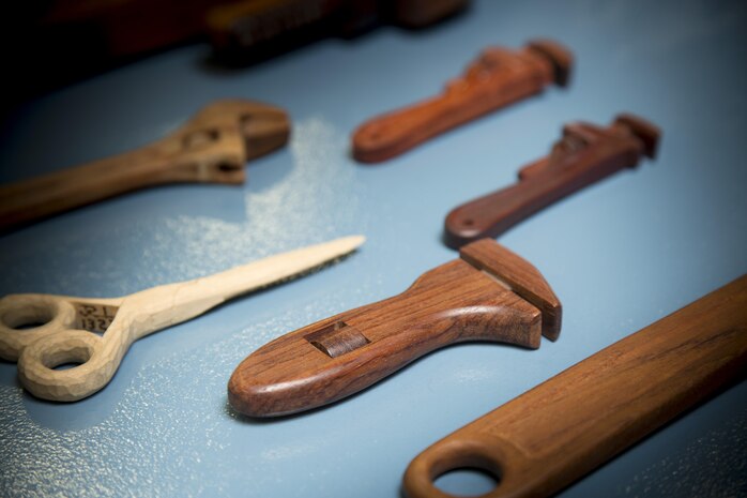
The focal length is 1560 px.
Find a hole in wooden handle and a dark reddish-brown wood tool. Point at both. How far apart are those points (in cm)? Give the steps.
Hole in wooden handle: pixel (337, 340), depth ≈ 57.9 cm
Dark reddish-brown wood tool: pixel (398, 332), depth ≈ 58.4 cm
Gap across the image ≈ 2.3 cm
Depth gap = 58.4 - 57.9 = 0.5 cm
Distance = √(gap across the image² + depth gap²) = √(2.3² + 0.5²) = 2.4 cm
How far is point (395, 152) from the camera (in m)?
0.732
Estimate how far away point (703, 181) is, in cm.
70.5
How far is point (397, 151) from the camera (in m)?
0.733
